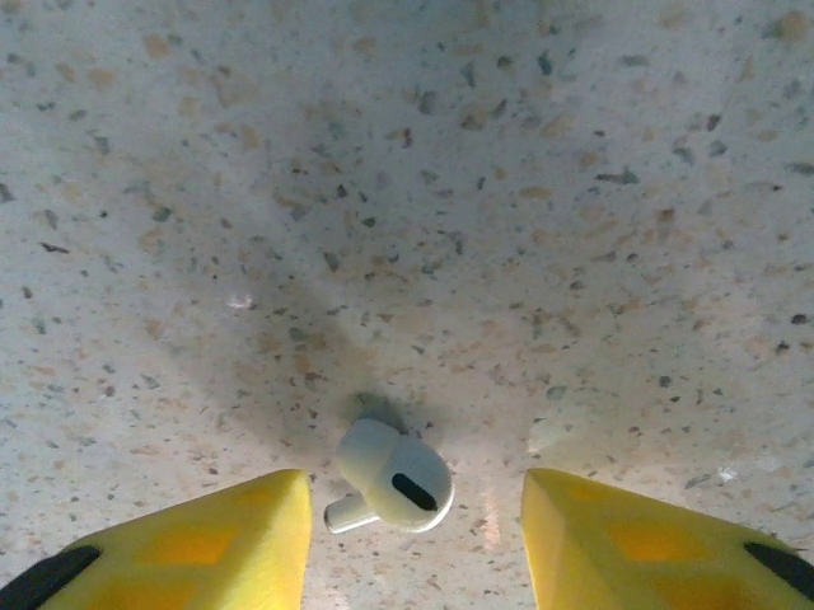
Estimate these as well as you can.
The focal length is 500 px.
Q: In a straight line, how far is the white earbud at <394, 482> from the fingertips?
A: 1.0 centimeters
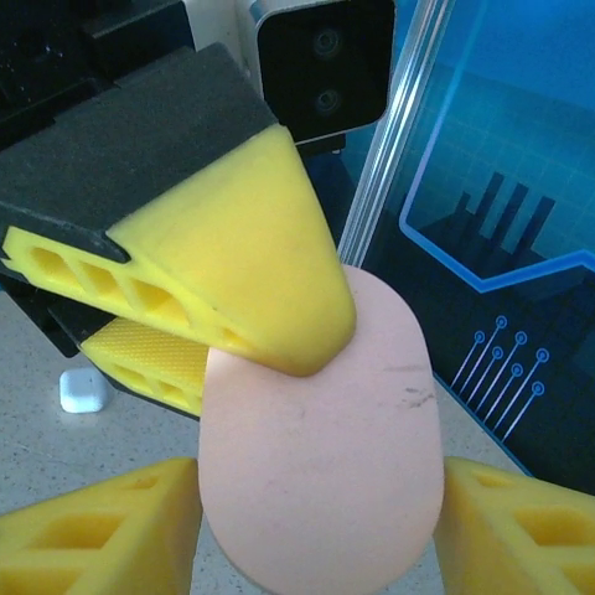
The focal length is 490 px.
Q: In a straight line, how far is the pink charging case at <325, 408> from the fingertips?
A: 2.0 centimeters
